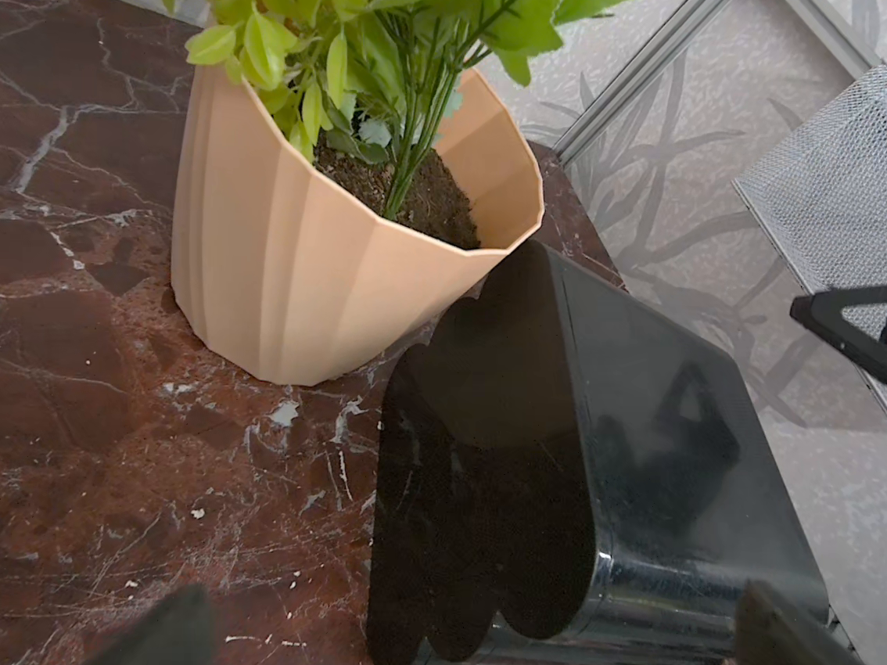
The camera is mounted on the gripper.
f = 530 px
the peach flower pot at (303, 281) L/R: Left
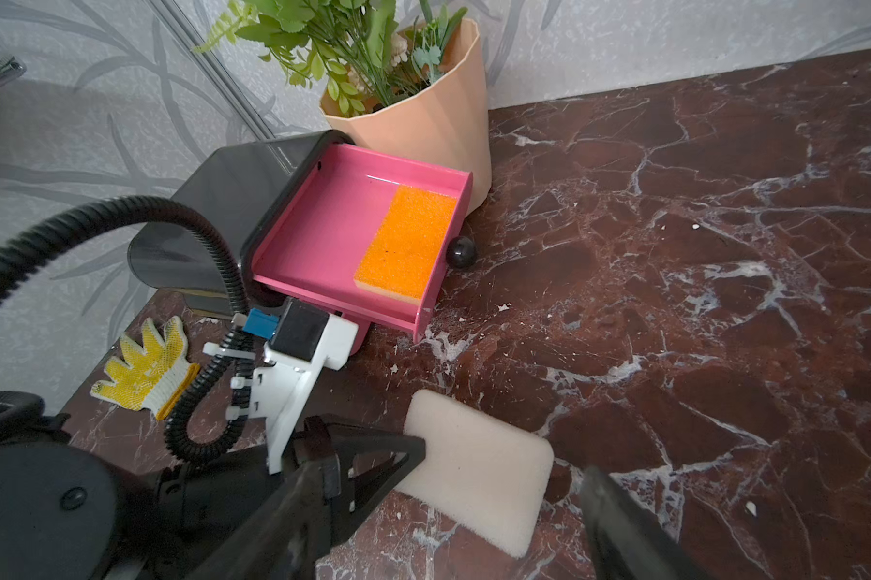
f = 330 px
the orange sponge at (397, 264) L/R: Left
